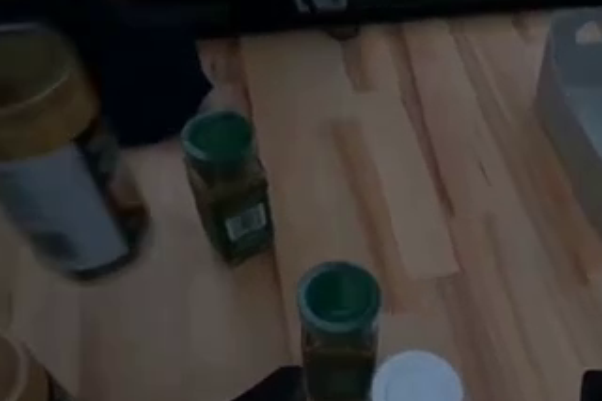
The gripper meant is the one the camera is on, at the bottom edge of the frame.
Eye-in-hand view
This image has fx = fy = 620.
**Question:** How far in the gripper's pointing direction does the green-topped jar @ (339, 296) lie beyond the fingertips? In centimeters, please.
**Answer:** About 20.9 cm

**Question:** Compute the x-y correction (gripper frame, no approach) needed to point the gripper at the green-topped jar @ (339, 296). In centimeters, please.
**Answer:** 4.0 cm left, 6.4 cm down

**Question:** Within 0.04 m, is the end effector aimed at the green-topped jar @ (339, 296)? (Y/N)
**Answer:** N

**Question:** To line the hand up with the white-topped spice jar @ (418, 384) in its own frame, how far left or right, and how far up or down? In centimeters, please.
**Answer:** 0.1 cm right, 9.5 cm down

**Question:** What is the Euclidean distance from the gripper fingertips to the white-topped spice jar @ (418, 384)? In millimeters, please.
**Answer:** About 194 mm

